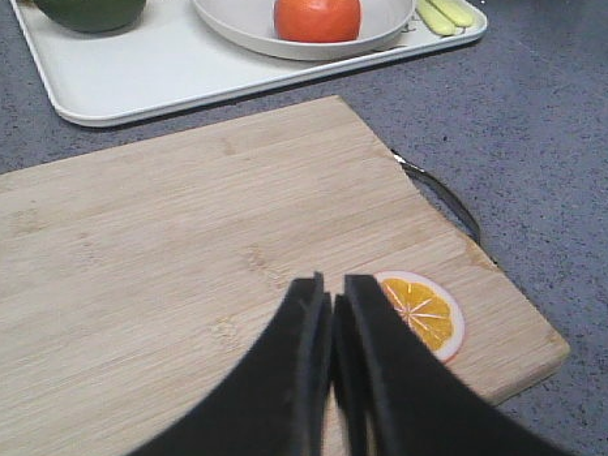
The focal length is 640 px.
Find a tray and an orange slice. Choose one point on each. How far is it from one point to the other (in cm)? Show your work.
Tray: pixel (165, 65), depth ≈ 49.7 cm
Orange slice: pixel (428, 309), depth ≈ 32.1 cm
Offset in the image plane ≈ 23.3 cm
Depth offset = 49.7 - 32.1 = 17.6 cm
Straight-line distance = √(offset in the image plane² + depth offset²) = √(23.3² + 17.6²) = 29.2 cm
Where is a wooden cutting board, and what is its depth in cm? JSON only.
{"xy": [91, 289], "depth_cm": 31.8}
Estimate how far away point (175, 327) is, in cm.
30.6
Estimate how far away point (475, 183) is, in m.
0.430
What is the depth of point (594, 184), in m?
0.439
